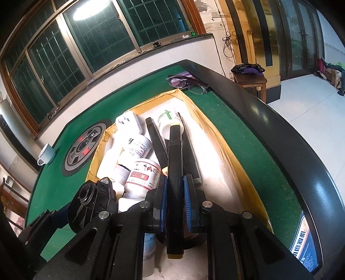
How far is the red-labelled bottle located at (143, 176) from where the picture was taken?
approximately 5.7in

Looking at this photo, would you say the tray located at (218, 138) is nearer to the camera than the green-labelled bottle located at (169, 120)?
yes

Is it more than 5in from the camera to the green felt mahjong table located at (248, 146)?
yes

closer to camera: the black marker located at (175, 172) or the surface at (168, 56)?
the black marker located at (175, 172)

